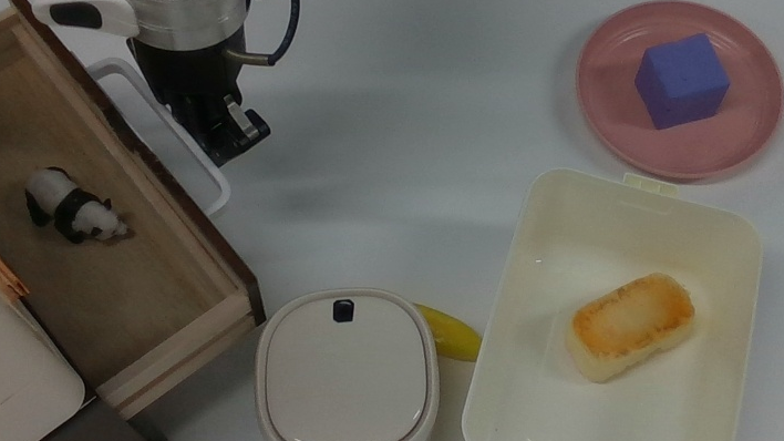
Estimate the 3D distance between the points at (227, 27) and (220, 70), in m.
0.048
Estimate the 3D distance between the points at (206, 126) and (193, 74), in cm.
8.4
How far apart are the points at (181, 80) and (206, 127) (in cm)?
7.8
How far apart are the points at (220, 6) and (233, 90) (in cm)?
9.9
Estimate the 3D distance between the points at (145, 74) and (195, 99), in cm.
4.4
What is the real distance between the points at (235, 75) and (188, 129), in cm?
11.3
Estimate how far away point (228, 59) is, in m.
0.657
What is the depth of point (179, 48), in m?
0.612
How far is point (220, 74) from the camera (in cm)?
66.1
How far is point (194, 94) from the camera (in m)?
0.666
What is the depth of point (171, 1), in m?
0.578
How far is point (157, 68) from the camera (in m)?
0.645
